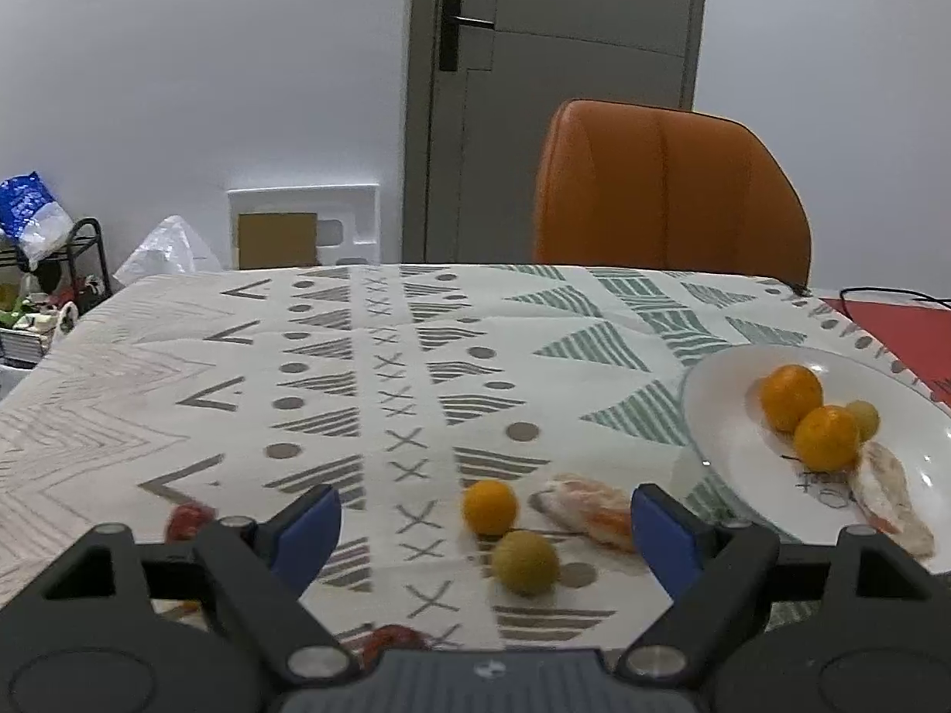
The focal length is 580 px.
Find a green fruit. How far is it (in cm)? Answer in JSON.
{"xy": [522, 561], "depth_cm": 21.5}
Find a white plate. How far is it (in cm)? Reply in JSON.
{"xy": [754, 460], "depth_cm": 29.4}
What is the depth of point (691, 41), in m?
1.529
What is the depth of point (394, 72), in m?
1.468
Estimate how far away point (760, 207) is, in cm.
80.3
